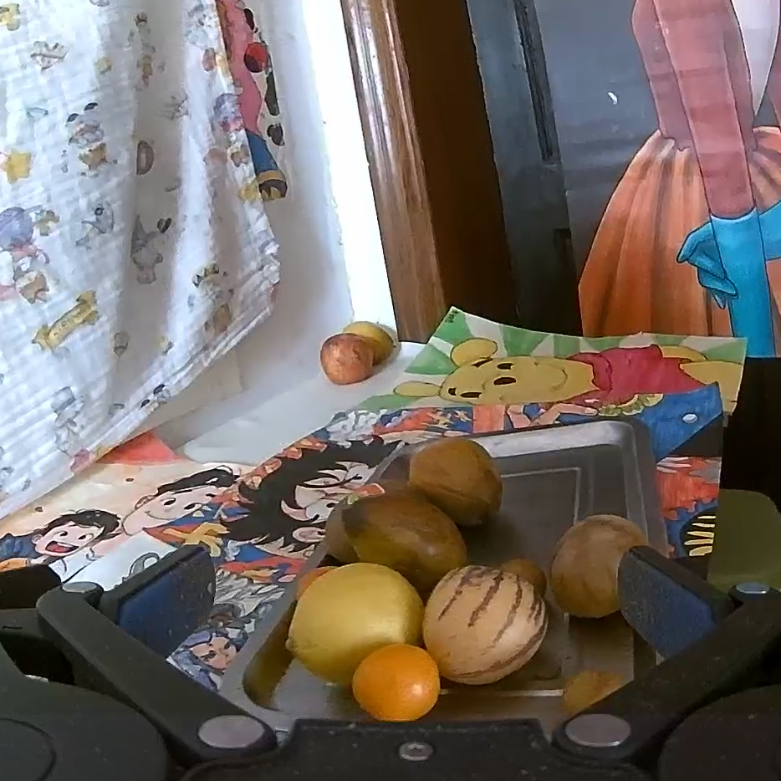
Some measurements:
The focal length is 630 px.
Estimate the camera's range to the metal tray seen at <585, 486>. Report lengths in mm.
Around 394 millimeters.
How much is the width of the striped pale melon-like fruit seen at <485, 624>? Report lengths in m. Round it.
Around 0.05 meters.
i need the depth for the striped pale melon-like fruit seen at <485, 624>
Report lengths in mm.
Around 236 millimeters.
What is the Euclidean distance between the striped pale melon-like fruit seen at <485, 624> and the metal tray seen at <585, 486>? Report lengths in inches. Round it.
Around 7 inches.
